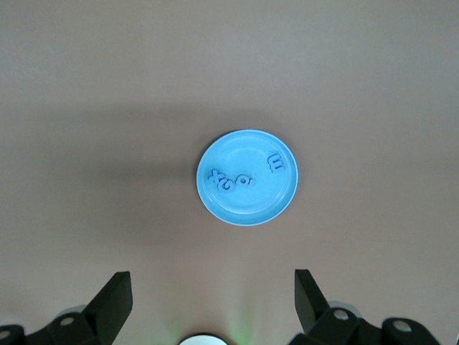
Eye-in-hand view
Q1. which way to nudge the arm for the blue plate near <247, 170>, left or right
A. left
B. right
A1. B.

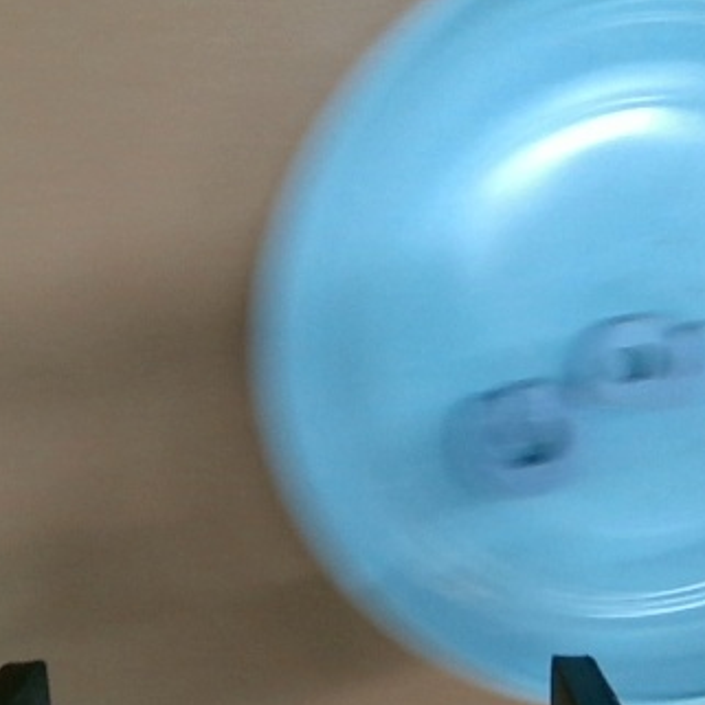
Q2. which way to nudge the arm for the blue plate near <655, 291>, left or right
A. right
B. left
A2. A.

